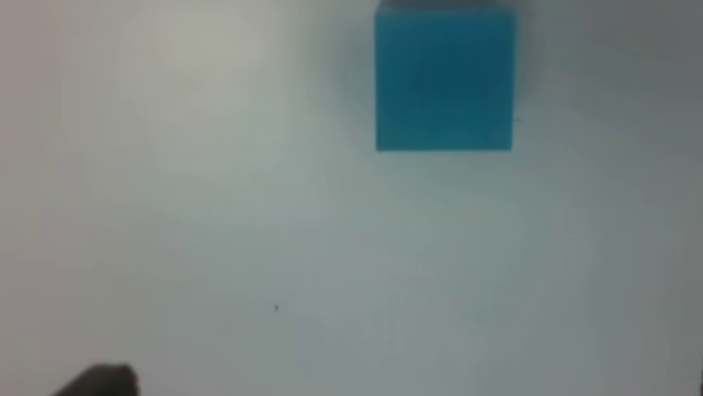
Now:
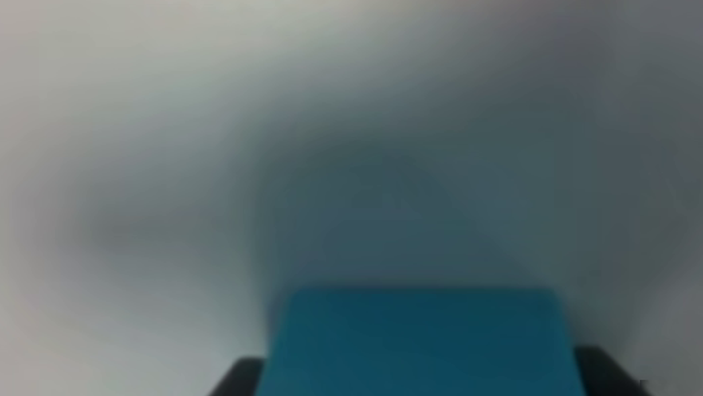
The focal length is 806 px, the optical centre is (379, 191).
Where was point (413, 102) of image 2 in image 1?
out of view
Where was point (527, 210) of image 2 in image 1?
[465, 6]
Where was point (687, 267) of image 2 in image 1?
[530, 38]
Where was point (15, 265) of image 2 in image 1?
[225, 17]
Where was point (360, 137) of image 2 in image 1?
out of view
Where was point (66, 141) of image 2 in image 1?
out of view
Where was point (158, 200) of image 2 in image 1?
out of view
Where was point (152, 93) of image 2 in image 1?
out of view
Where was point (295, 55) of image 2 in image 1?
out of view
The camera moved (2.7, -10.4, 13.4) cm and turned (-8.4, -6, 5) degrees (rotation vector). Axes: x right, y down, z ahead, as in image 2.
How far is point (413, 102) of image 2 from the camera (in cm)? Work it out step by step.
Same point in image 1: out of view, so can't triangulate
Depth: about 10.8 cm
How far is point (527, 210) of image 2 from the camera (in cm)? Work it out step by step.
Same point in image 1: (465, 6)
Lens distortion: small
Without the rotation = (465, 6) rotated by (8.4, 6, -5) degrees = (535, -139)
Shift in y = -139 - 210 = -349 px
Pixels from centre = -139 - 191 = -330 px
Depth = (focal length * move down - pixels from centre * move ahead) / shift = (806 * (-10.4) - (-330) * 13.4) / (-349) = (-8382.4 - (-4422)) / (-349) = -3960.4 / (-349) = 11.3 cm
